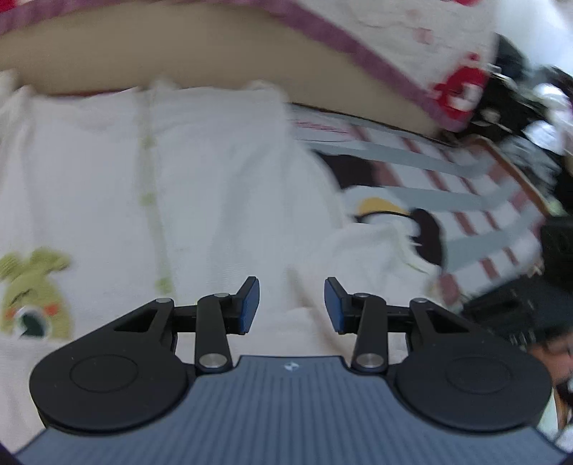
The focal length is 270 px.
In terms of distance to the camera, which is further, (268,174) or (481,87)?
(481,87)

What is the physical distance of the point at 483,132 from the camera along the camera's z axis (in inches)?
26.58

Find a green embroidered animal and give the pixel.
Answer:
[32, 290]

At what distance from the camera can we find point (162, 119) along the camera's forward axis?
0.343 m

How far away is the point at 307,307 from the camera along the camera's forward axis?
25.1 cm

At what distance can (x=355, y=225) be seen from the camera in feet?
1.161

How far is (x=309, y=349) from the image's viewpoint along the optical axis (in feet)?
0.726

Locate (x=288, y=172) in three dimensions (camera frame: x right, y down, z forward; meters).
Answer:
(-0.002, -0.075, 0.367)

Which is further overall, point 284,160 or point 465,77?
point 465,77

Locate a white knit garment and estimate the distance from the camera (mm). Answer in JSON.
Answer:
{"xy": [214, 186], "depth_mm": 299}

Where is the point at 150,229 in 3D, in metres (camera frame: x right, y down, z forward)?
(-0.137, 0.003, 0.240)

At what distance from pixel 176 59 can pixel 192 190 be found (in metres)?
0.268

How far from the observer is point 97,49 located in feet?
0.914

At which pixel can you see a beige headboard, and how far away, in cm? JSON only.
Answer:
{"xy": [178, 54], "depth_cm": 35.4}

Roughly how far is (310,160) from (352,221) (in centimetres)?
11.6

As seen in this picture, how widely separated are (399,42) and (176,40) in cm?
42.7

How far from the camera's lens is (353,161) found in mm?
468

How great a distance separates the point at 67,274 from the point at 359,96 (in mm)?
617

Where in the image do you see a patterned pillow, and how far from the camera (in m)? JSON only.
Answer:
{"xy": [412, 43], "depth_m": 0.425}

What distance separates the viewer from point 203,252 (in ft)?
0.809

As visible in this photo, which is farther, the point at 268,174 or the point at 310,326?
the point at 268,174
